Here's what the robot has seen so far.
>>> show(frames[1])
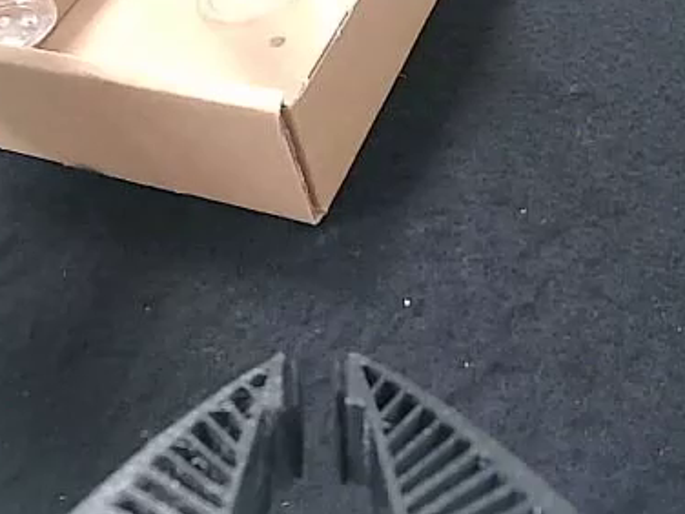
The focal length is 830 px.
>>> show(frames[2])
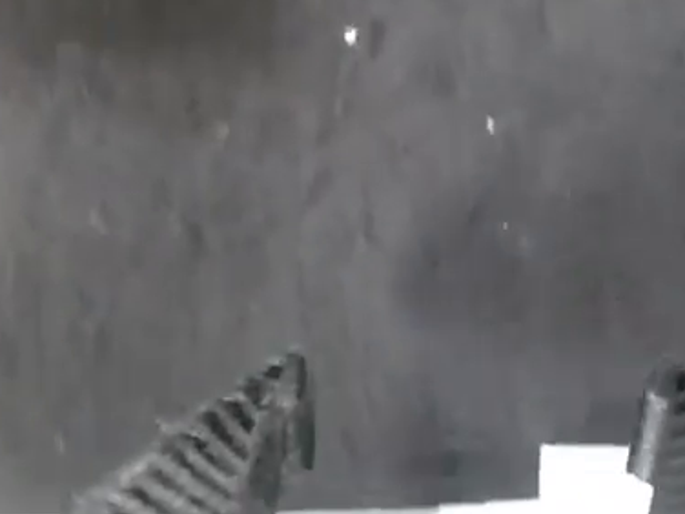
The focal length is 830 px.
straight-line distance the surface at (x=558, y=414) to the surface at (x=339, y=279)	45 mm
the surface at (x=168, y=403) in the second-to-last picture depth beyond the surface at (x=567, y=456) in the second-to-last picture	32 mm
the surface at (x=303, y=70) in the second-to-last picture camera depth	308 mm
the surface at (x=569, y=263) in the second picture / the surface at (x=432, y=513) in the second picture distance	53 mm
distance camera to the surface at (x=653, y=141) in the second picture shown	129 mm
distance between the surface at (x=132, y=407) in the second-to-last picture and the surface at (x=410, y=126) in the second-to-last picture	127 mm
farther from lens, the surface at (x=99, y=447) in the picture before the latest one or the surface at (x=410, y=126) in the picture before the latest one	the surface at (x=410, y=126) in the picture before the latest one
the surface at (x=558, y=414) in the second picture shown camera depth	142 mm
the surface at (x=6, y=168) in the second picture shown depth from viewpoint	155 mm
